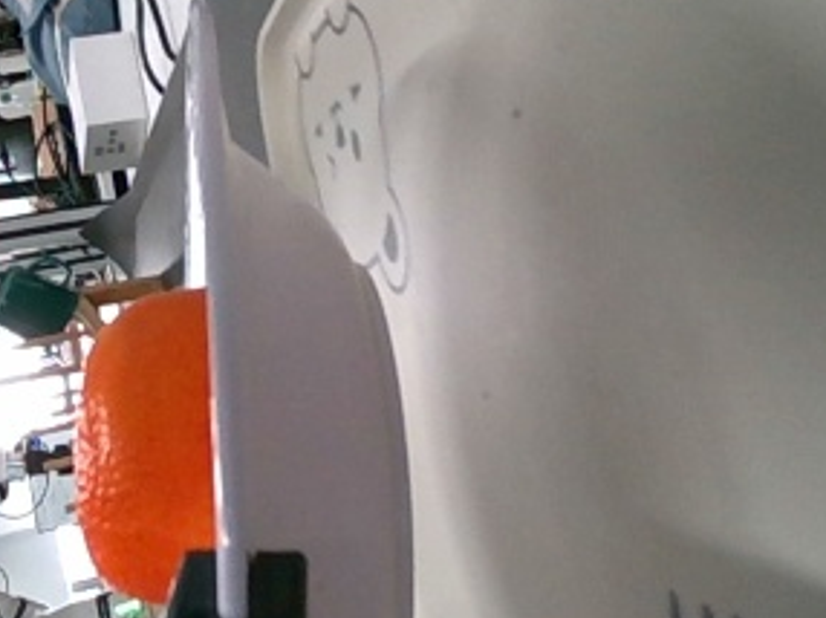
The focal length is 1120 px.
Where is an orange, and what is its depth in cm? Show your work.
Position in the image: (142, 428)
Endpoints: (142, 298), (142, 599)
Size in the image = 599 - 298 = 301 px
Real size ≈ 5.9 cm
Depth = focal length * real size / size in the image = 1120 * 5.9 / 301 = 22.0 cm
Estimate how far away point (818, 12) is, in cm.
14.7
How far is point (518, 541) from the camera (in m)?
0.282
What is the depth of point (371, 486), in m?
0.179
